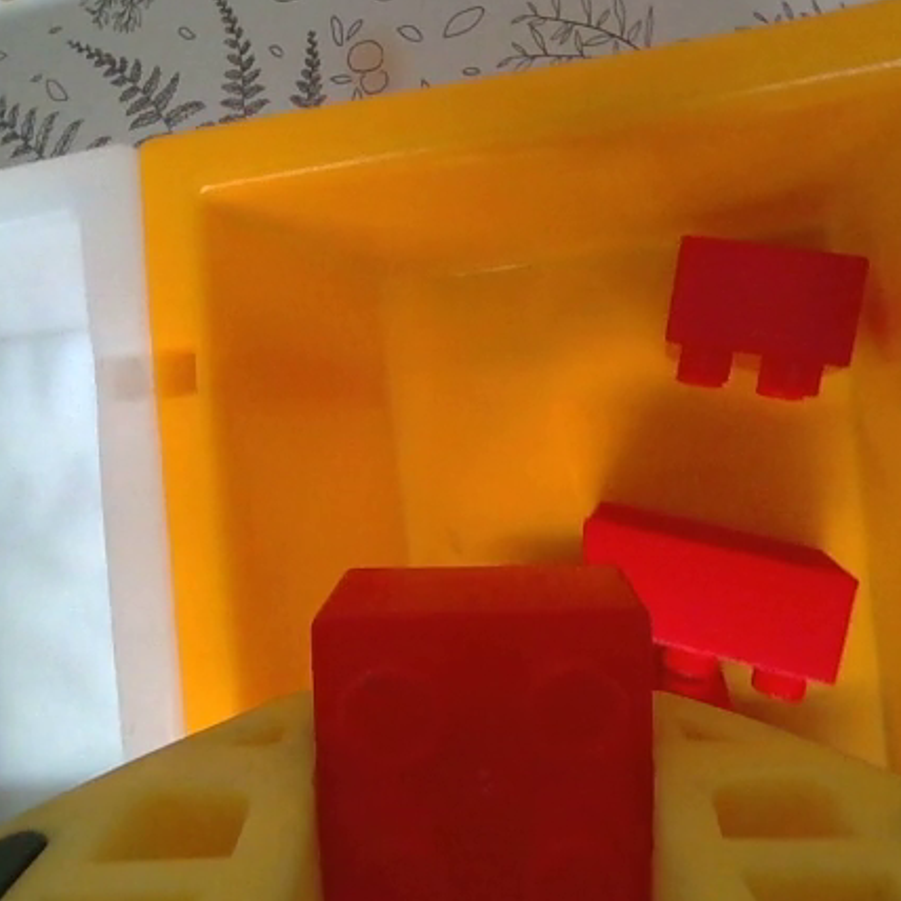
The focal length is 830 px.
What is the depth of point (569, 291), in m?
0.182
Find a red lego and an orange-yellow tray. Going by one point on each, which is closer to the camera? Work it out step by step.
Red lego: at (487, 693), depth ≈ 7.0 cm
Orange-yellow tray: at (411, 289), depth ≈ 18.9 cm
Compare the depths: 7.0 < 18.9
Closer to the camera: red lego
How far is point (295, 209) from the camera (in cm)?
13.0
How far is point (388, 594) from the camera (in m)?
0.077
